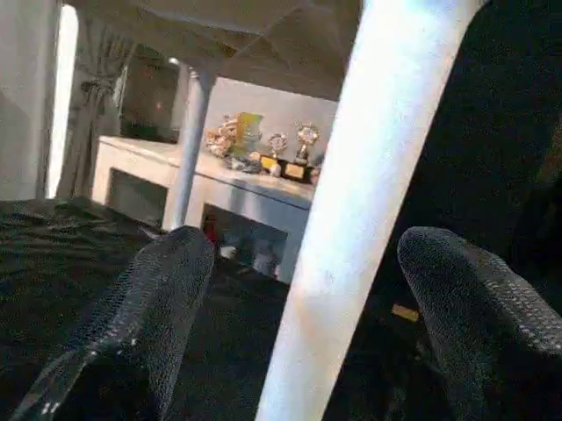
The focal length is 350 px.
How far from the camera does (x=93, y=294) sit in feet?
1.598

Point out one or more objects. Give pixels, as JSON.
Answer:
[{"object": "shelf", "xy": [211, 180]}]
